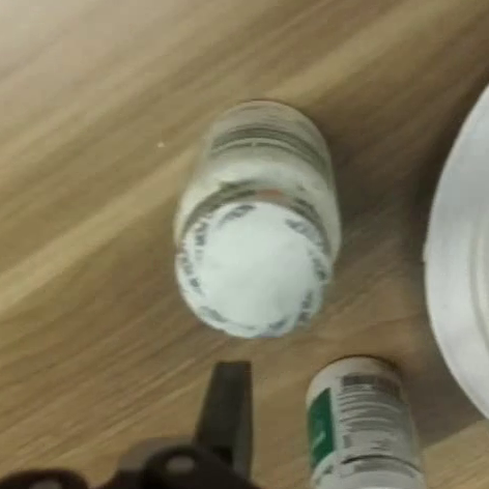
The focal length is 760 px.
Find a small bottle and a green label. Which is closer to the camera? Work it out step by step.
Small bottle: at (368, 480), depth ~ 24.3 cm
Green label: at (322, 407), depth ~ 28.5 cm
Compare the depths: 24.3 < 28.5
Closer to the camera: small bottle
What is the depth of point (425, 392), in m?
0.31
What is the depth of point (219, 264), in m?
0.19
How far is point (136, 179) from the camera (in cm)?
26.7
